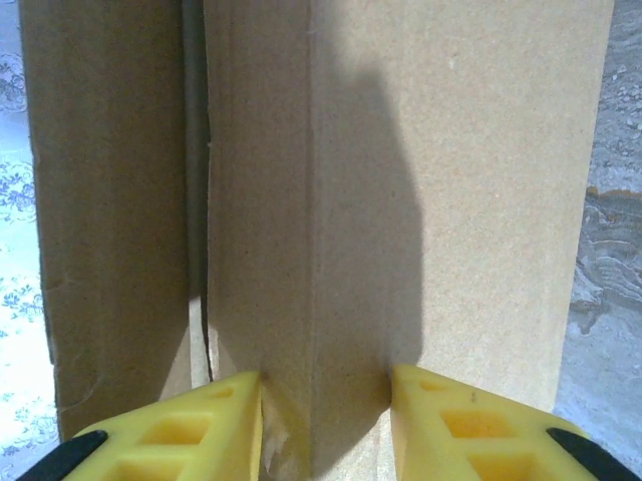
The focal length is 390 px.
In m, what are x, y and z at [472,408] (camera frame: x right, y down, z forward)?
(0.028, 0.031, 0.071)

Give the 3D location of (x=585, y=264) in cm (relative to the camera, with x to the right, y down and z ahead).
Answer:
(12.1, 1.1, 17.8)

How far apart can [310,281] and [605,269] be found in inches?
6.40

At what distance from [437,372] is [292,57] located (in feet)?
0.283

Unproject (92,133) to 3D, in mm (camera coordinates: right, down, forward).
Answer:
(-45, -21, 76)

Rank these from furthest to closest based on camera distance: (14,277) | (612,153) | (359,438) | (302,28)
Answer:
(14,277)
(612,153)
(359,438)
(302,28)

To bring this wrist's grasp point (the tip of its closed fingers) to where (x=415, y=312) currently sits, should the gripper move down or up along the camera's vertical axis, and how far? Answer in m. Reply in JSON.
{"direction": "up", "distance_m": 0.018}

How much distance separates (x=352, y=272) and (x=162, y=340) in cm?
5.2

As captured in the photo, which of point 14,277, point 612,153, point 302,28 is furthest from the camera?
point 14,277

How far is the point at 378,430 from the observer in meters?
0.090

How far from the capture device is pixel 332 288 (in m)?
0.073

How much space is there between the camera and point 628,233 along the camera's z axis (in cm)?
16.3

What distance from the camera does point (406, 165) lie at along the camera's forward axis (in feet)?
0.276

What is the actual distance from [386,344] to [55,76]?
0.084 metres

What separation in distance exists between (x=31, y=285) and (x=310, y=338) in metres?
0.451

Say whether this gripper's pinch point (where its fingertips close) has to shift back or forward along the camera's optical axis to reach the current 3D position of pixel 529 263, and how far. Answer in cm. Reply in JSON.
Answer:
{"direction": "forward", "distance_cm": 4.5}

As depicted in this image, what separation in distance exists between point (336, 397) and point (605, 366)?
16.0 centimetres

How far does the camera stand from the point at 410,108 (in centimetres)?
8.2

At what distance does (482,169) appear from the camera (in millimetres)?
106

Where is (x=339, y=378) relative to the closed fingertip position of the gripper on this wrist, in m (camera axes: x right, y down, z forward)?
(0.002, -0.008, -0.016)

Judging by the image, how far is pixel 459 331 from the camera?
0.110 m

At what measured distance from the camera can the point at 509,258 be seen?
0.126 metres

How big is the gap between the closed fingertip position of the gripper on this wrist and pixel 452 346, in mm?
39

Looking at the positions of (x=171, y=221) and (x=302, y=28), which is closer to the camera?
(x=302, y=28)

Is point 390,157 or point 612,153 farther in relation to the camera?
point 612,153

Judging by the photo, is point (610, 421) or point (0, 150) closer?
point (610, 421)

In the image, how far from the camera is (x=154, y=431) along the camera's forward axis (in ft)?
0.230
